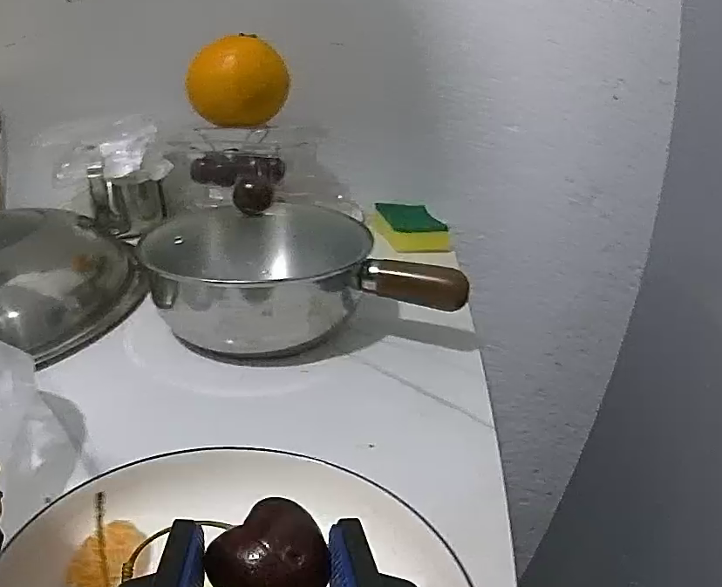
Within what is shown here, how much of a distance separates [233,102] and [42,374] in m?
0.277

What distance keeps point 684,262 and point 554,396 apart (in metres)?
0.405

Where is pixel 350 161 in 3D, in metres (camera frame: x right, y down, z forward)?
(-0.009, -0.154, 0.617)

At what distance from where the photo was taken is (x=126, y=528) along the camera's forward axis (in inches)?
7.38

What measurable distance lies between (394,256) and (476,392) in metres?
0.216

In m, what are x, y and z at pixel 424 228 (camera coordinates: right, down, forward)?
(0.066, -0.068, 0.556)

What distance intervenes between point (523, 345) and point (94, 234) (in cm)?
53.5

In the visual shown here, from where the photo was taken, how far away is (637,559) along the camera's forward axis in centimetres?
35.2

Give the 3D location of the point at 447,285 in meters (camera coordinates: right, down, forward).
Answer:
(0.057, -0.006, 0.349)

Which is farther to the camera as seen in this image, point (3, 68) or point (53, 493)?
point (3, 68)

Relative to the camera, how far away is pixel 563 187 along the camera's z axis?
0.607 metres

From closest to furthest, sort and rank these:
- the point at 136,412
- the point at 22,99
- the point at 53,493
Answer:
1. the point at 53,493
2. the point at 136,412
3. the point at 22,99

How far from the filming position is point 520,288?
66.4cm

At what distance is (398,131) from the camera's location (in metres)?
0.599

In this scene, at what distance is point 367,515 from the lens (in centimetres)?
20.6

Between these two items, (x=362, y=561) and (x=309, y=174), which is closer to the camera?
(x=362, y=561)

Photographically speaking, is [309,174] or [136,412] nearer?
[136,412]

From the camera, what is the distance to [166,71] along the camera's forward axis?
58.1 centimetres

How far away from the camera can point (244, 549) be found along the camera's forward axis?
4.01 inches

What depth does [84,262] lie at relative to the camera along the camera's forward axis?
397mm

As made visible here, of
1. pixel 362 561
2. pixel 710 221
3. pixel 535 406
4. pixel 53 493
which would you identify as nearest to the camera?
pixel 362 561

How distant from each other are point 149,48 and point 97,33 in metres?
0.076

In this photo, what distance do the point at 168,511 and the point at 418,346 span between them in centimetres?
22.5
